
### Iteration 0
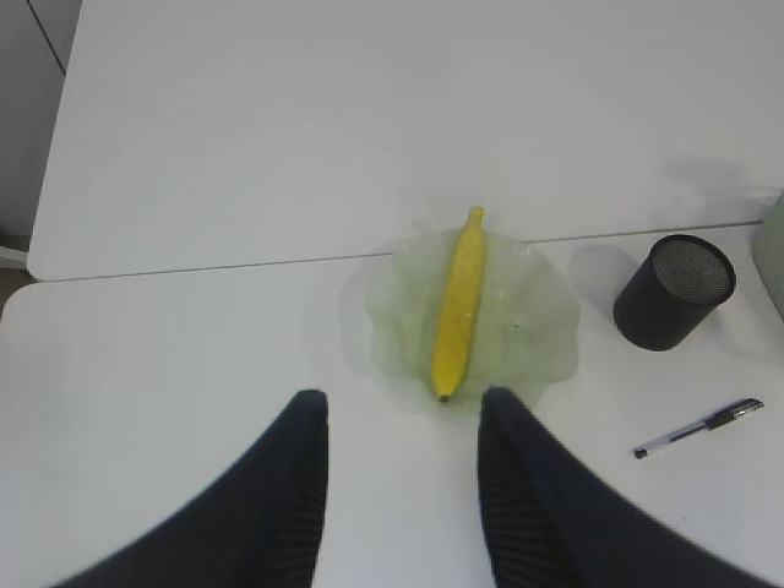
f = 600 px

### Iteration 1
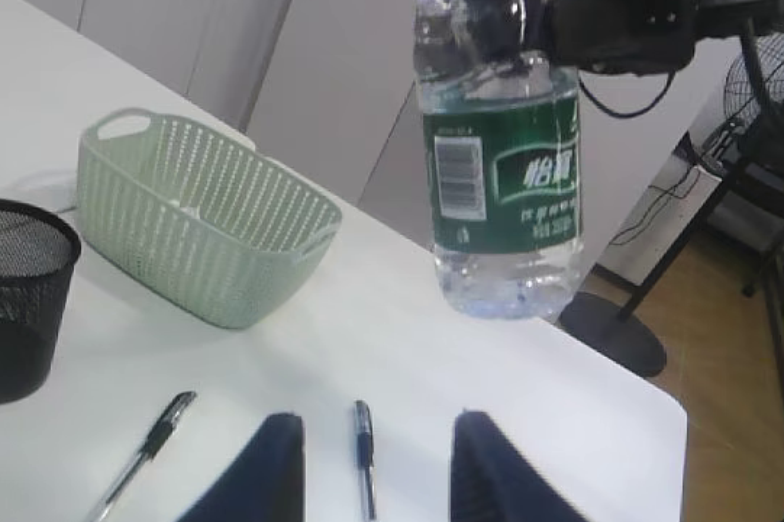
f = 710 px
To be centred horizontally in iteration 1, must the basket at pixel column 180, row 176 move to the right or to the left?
right

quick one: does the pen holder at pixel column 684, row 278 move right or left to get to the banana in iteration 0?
left

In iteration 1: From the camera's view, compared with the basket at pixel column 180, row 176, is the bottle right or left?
right

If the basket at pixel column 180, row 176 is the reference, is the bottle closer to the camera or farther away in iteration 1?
closer

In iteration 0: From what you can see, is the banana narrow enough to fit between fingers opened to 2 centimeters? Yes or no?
No.

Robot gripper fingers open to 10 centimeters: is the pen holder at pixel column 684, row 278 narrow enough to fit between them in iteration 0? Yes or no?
Yes.

